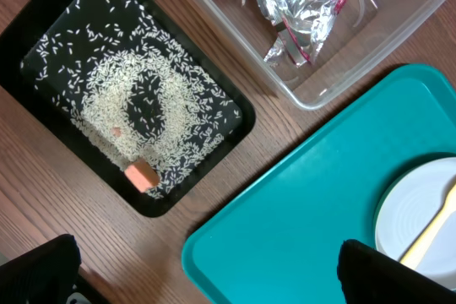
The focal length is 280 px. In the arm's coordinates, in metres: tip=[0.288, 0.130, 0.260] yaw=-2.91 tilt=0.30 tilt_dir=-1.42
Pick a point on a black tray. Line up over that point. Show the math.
Black tray: pixel (21, 35)
Going straight down, the gripper lands at: (204, 147)
Error right in the image ~ -0.209 m
Error up in the image ~ 0.133 m
Image right, in the arm's axes = (cos(yaw), sin(yaw)) = (cos(-2.91), sin(-2.91)) = (-0.973, -0.230)
Image up, in the arm's axes = (-sin(yaw), cos(yaw)) = (0.230, -0.973)
Move = error right * image right + error up * image up = -0.209 * (-0.973, -0.230) + 0.133 * (0.230, -0.973) = (0.234, -0.081) m
Target = tip + move = (0.288, 0.130) + (0.234, -0.081) = (0.522, 0.049) m
Length of the move = sqrt(0.234**2 + (-0.081)**2) = 0.248 m
Already lined up (within 0.02 m)? 0.248 >= 0.02, so no
